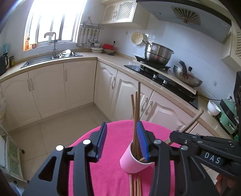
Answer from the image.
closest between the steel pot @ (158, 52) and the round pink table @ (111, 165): The round pink table.
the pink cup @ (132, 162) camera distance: 17.7 cm.
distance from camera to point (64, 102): 105.4 cm.
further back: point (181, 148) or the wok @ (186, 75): The wok @ (186, 75).
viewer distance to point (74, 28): 102.7 cm.
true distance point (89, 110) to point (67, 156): 137.5 cm.
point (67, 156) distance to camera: 6.1 cm.
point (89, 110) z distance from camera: 136.0 cm.
